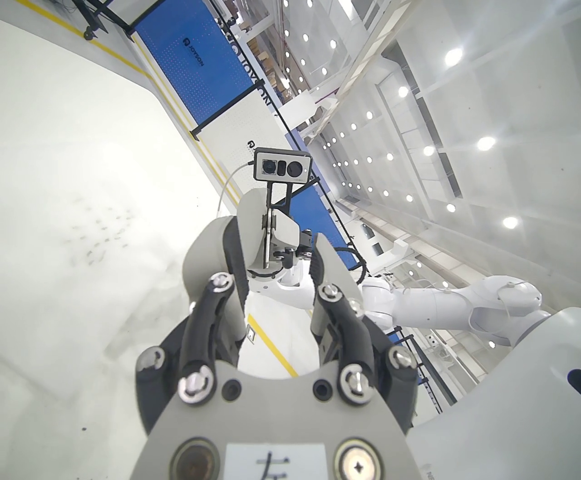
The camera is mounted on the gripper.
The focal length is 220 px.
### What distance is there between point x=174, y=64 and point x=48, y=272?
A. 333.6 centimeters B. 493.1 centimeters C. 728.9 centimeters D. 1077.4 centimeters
A. 333.6 centimeters

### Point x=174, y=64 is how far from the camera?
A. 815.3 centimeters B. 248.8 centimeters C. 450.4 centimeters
B. 248.8 centimeters

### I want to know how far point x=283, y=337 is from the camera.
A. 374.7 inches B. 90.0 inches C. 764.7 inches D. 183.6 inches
B. 90.0 inches

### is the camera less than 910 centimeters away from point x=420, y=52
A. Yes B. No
A. Yes

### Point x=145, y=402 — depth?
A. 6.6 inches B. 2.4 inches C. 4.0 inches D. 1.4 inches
B. 2.4 inches

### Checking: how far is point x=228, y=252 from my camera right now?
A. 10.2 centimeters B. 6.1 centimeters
A. 10.2 centimeters

